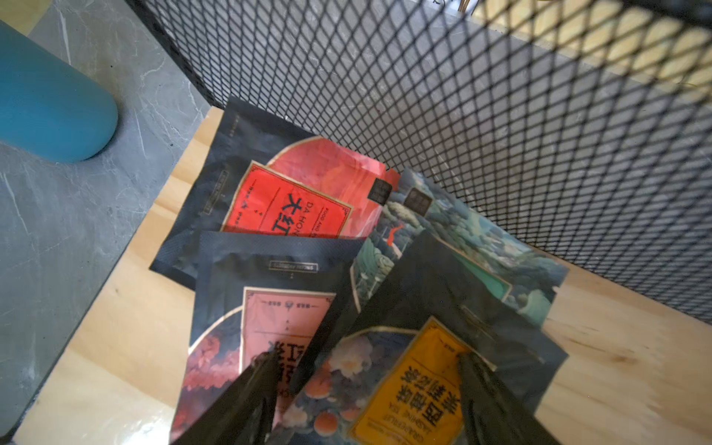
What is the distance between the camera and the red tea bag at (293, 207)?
Depth: 106 millimetres.
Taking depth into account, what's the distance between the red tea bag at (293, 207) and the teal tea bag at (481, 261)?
Roughly 78 millimetres.
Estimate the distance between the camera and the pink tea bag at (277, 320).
About 94 millimetres.
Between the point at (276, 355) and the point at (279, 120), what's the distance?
Approximately 90 millimetres.
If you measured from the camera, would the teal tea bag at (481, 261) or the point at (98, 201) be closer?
It's the teal tea bag at (481, 261).
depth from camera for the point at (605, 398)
It's roughly 95 millimetres from the lens.
